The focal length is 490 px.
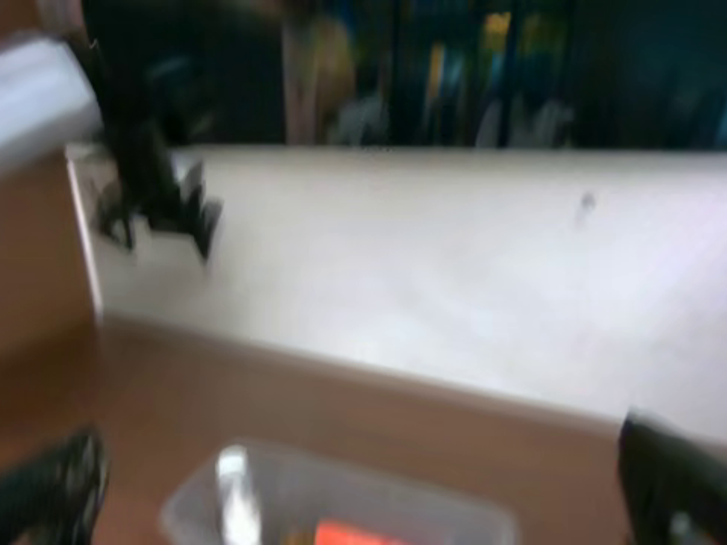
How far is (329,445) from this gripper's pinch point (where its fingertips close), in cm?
64.4

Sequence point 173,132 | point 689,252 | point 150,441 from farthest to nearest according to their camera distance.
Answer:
point 150,441, point 689,252, point 173,132

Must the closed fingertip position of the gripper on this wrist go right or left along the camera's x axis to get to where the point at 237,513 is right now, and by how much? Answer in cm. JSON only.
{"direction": "left", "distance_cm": 11.1}

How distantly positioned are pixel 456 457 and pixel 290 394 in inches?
11.58

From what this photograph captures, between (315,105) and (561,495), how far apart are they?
669 millimetres

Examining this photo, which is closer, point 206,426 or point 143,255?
point 206,426

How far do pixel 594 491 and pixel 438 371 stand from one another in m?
0.31

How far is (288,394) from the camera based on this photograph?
0.82 metres

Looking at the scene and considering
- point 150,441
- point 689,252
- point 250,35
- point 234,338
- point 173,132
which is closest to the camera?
point 173,132

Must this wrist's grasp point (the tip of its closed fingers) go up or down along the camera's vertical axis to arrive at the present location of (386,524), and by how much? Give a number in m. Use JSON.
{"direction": "down", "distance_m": 0.240}

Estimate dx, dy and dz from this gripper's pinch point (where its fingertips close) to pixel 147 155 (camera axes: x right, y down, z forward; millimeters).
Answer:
(-207, -149, 375)

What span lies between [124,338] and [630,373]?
0.94 metres

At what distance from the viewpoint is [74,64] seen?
39.1 centimetres

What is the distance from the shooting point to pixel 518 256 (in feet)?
2.47

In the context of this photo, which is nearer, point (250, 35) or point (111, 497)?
point (111, 497)

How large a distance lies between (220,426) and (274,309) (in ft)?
0.94

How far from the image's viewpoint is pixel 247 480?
51.8 centimetres

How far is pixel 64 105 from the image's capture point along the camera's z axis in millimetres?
390

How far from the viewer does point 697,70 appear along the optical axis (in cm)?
59.4

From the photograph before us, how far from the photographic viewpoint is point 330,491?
0.56m

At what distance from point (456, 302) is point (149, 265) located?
2.279ft

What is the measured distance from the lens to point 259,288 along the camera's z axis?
3.192 ft

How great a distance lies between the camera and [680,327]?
69.1 cm

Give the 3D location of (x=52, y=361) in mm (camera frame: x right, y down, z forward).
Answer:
(-608, 173, 927)

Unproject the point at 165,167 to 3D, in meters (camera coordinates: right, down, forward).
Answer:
(-0.203, -0.108, 0.494)

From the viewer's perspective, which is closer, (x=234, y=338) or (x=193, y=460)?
(x=193, y=460)

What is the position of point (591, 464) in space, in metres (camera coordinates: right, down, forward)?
(0.305, 0.257, 0.671)
